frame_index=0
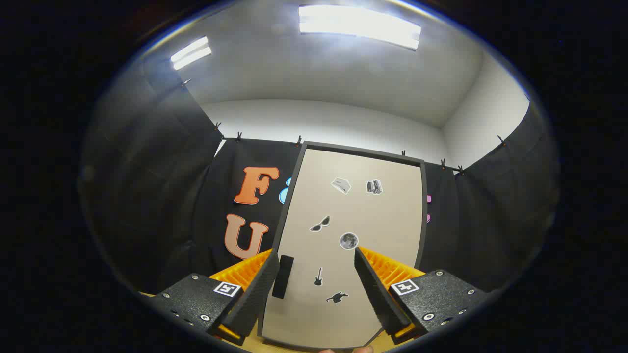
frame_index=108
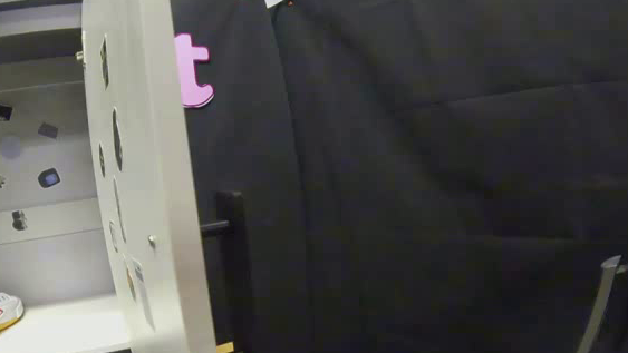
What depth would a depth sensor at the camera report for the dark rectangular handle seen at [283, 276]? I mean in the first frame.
Roughly 294 mm
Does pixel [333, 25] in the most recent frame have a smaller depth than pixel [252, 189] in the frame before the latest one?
No
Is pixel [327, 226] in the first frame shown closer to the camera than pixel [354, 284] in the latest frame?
Yes
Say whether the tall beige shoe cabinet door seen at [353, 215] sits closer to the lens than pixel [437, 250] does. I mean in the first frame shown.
Yes
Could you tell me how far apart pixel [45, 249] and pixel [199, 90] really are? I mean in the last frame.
Roughly 665 mm
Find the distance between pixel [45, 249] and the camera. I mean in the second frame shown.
Roughly 555 mm
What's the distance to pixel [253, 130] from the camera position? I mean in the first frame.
Roughly 1660 mm
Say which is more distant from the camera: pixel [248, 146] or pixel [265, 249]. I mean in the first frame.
Pixel [248, 146]
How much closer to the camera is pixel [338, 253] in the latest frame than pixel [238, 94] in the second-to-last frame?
628 mm
